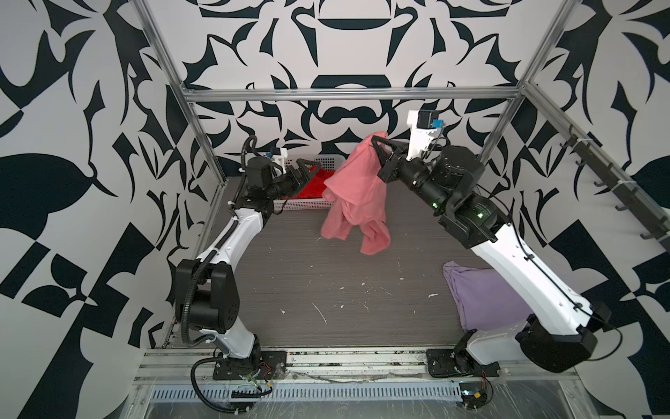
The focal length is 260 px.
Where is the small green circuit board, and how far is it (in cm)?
(473, 393), 71.9 cm
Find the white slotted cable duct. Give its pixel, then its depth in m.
(402, 390), 0.715 m
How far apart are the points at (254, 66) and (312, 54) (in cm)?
20.4
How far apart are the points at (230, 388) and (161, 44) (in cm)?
103.5
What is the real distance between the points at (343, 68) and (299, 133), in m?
0.316
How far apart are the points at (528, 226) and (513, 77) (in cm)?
52.7
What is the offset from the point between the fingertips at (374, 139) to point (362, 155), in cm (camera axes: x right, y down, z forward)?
-2.4, 3.0, 3.1
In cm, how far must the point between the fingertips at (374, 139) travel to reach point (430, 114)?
14.0
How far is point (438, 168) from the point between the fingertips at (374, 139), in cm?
18.1
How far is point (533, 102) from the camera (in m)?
0.865
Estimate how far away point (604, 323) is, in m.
0.395
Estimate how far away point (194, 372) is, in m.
0.679
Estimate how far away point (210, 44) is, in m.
0.843
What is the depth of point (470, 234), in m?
0.435
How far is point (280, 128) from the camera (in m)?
1.091
